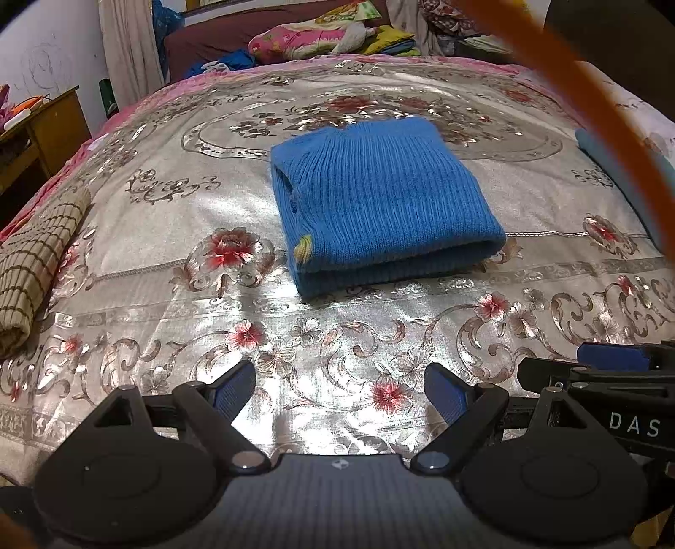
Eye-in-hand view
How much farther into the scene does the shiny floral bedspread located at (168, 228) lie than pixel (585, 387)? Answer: The gap is 20.1 centimetres.
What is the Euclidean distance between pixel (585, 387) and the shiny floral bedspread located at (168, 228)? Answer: Looks like 34.9 centimetres.
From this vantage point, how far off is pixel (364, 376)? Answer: That's 19.1 centimetres.
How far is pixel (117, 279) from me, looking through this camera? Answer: 25.2 centimetres or so.
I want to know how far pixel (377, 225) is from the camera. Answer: That's 22.0 centimetres.
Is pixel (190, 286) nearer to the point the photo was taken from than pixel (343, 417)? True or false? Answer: False
